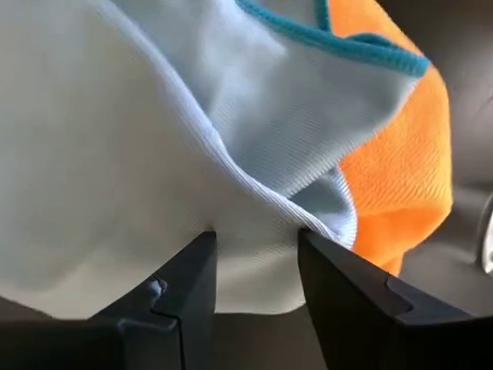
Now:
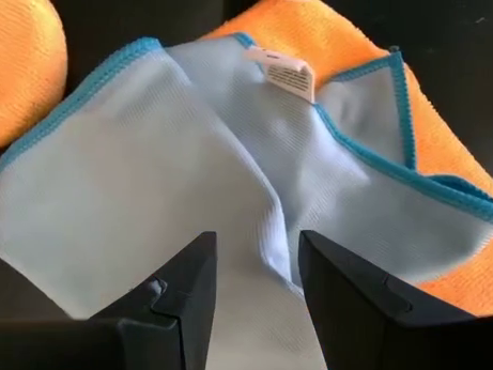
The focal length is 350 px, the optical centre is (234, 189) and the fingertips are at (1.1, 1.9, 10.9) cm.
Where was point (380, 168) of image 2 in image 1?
[294, 35]
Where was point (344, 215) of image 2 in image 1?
[264, 92]
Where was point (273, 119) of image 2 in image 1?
out of view
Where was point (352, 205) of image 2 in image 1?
[270, 81]
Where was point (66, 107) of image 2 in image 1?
out of view
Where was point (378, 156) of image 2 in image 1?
[290, 22]
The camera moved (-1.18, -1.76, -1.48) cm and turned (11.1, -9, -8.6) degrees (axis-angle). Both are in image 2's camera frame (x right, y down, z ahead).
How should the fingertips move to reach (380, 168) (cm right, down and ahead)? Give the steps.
Match in image 1: (294, 35)
Lens distortion: small
With the camera's turn undone = (294, 35) rotated by (-11.1, 9, 8.6) degrees = (364, 120)
Shift in y = 120 − 168 = -48 px
Pixels from centre = 120 − 189 = -69 px
Depth = (focal length × move down − pixels from centre × move ahead) / shift = (350 × (-1.76) − (-69) × (-1.48)) / (-48) = (-616 − 102.12) / (-48) = -718.12 / (-48) = 15.0 cm
Right of the camera = (x − centre x) × depth / focal length = (380 − 234) × 15.0 / 350 = 6.3 cm
Down from the camera = (y − centre y) × depth / focal length = (168 − 189) × 15.0 / 350 = -0.9 cm
From the fingertips = (right, down, depth) − fingertips = (6.3, -0.9, 15.0) − (1.1, 1.9, 10.9) = (5.2, -2.8, 4.1) cm
Would the fingertips close on that exact spot? no
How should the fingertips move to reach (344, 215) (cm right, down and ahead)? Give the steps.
Match in image 1: (264, 92)
Lens distortion: small
With the camera's turn undone = (264, 92) rotated by (-11.1, 9, 8.6) degrees = (328, 170)
Shift in y = 170 − 215 = -45 px
Pixels from centre = 170 − 189 = -19 px
Depth = (focal length × move down − pixels from centre × move ahead) / shift = (350 × (-1.76) − (-19) × (-1.48)) / (-45) = (-616 − 28.12) / (-45) = -644.12 / (-45) = 14.3 cm
Right of the camera = (x − centre x) × depth / focal length = (344 − 234) × 14.3 / 350 = 4.5 cm
Down from the camera = (y − centre y) × depth / focal length = (215 − 189) × 14.3 / 350 = 1.1 cm
From the fingertips = (right, down, depth) − fingertips = (4.5, 1.1, 14.3) − (1.1, 1.9, 10.9) = (3.4, -0.8, 3.4) cm
Would the fingertips close on that exact spot? no
